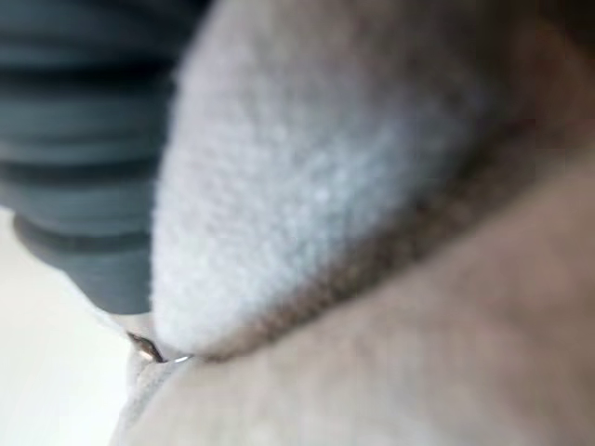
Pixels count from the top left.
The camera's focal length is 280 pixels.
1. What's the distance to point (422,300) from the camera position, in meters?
Roughly 0.038 m.
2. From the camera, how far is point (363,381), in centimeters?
Roughly 3.6 cm.
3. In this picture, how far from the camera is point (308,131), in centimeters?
Roughly 3.6 cm.
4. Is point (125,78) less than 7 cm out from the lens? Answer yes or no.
Yes.
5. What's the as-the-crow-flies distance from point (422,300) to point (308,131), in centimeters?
Roughly 2.7 cm.
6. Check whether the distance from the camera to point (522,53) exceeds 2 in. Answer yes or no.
No.
